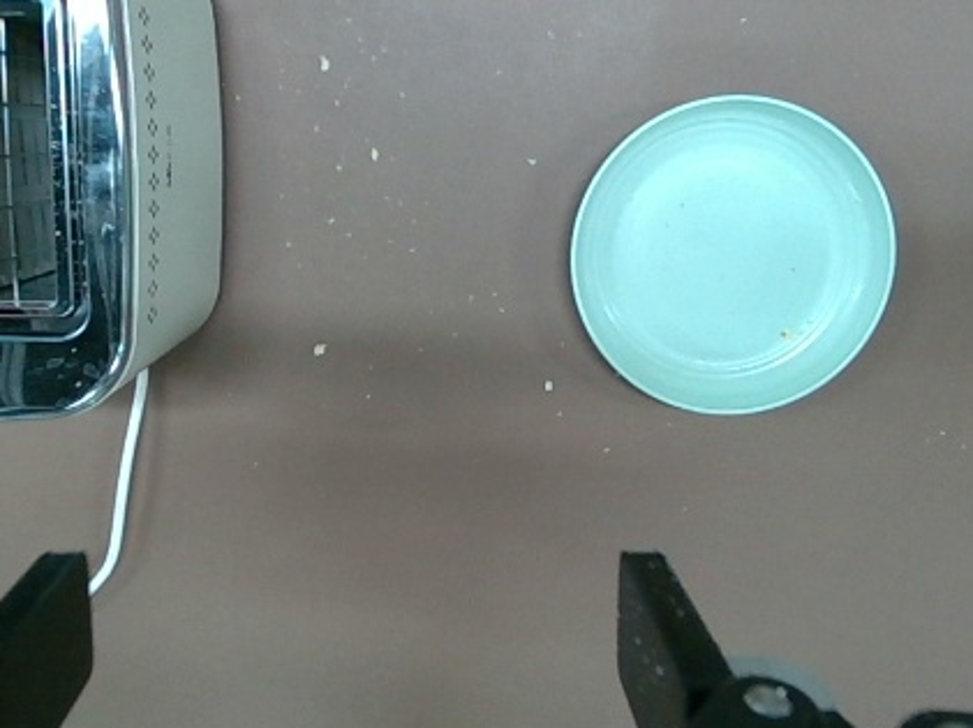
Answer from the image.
Q1. Alignment check: must the toaster move left or right in the picture to be in line with the fixed gripper?
(A) right
(B) left
A1. A

Q2. Does the gripper overshoot the toaster with its fingertips when it advances 0.4 meters in its pointing direction?
(A) Yes
(B) No
A2. A

